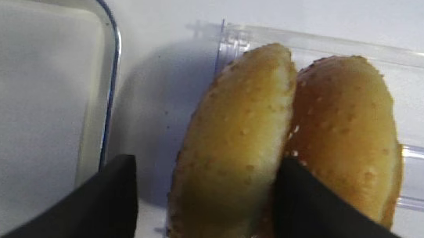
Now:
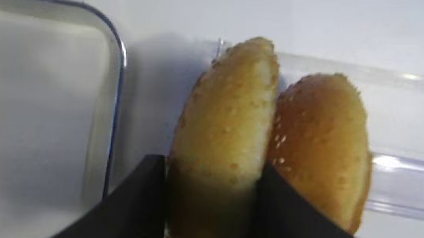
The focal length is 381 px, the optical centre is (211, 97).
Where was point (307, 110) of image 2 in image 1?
[324, 96]
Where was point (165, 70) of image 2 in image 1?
[165, 57]
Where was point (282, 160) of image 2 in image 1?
[295, 153]
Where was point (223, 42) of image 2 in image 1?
[227, 24]
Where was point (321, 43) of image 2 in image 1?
[334, 25]
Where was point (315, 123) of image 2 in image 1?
[334, 110]
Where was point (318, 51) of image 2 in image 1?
[331, 33]
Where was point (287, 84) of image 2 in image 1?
[298, 70]
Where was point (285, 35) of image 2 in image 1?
[295, 17]
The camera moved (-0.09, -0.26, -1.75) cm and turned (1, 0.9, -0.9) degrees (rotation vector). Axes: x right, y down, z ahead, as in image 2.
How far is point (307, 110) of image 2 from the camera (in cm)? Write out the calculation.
In image 1: (324, 96)
Lens distortion: small
With the camera's turn undone = (324, 96) rotated by (-1, -0.9, 0.9) degrees = (317, 104)
Disparity in x = 317 - 307 = 10 px
Pixels from centre = 317 - 211 = 106 px
Depth = (focal length × move right - pixels from centre × move ahead) / disparity = (381 × (-0.09) - 106 × (-1.75)) / 10 = (-34.29 - (-185.5)) / 10 = 151.21 / 10 = 15.1 cm
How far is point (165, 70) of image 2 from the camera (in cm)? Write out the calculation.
In image 1: (165, 57)
Lens distortion: small
With the camera's turn undone = (165, 57) rotated by (-1, -0.9, 0.9) degrees = (160, 63)
Disparity in y = 63 - 70 = -7 px, too small to triangulate
Depth by eye ≈ 23.4 cm
